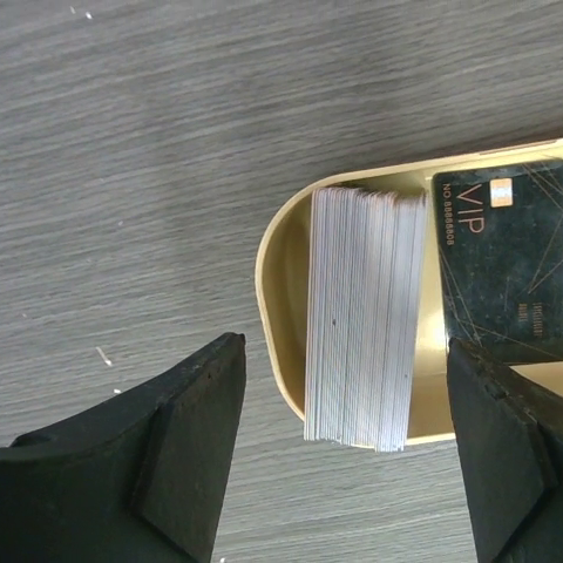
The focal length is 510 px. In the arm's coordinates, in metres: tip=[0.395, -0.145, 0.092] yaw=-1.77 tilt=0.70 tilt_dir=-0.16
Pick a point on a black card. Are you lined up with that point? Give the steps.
Black card: pixel (503, 204)
Spot straight below the gripper: (346, 332)
Gap right in the picture ≈ 0.061 m
Gap up in the picture ≈ 0.040 m
Picture right, in the arm's axes = (cos(yaw), sin(yaw)) = (cos(-1.77), sin(-1.77)) = (-0.198, -0.980)
Picture up, in the arm's axes = (-sin(yaw), cos(yaw)) = (0.980, -0.198)
Move = gap right × picture right + gap up × picture up = 0.061 × (-0.198, -0.980) + 0.040 × (0.980, -0.198) = (0.027, -0.068) m
New position = tip + move = (0.395, -0.145) + (0.027, -0.068) = (0.422, -0.213) m
Length of the move = √(0.027² + (-0.068)²) = 0.073 m
Lined up (within 0.02 m)? 0.073 ≥ 0.02, so no
